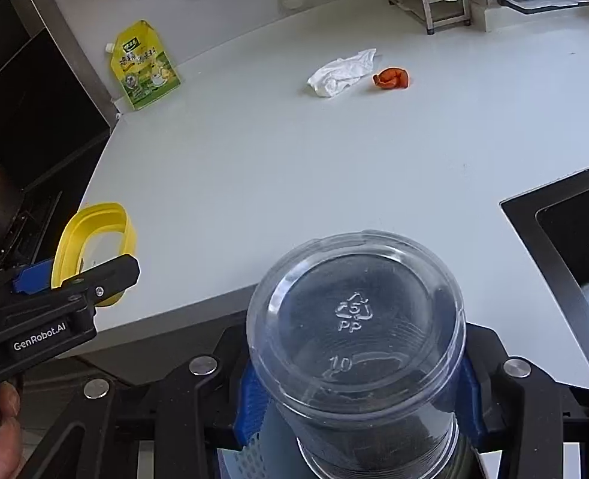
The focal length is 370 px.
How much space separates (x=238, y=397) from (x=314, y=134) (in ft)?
1.29

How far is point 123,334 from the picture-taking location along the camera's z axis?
1.260 ft

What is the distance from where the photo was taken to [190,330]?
1.316 ft

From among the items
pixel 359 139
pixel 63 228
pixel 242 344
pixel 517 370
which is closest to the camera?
pixel 517 370

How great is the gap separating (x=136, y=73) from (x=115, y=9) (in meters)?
0.16

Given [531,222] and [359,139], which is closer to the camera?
[531,222]

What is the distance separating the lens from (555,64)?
0.36m

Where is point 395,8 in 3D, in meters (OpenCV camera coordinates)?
(0.186, -0.464, 0.614)

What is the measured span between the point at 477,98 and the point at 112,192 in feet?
1.82

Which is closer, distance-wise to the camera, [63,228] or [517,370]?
[517,370]

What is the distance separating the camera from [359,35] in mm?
578

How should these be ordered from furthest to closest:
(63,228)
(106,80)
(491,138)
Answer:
1. (106,80)
2. (63,228)
3. (491,138)

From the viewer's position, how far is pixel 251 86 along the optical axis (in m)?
0.59

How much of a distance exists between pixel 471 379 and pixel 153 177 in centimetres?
53.2

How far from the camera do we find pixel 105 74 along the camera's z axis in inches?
28.00

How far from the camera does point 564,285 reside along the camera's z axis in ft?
0.71

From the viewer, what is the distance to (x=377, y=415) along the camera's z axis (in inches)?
3.00

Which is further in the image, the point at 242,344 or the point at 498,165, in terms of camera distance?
the point at 498,165

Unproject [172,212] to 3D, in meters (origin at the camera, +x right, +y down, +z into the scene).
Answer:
(-0.156, -0.032, 0.450)

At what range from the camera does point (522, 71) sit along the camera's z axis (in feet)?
1.22

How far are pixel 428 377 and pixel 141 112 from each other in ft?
2.67

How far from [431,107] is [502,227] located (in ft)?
0.63

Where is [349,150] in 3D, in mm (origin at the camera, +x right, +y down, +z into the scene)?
(59, -98, 394)
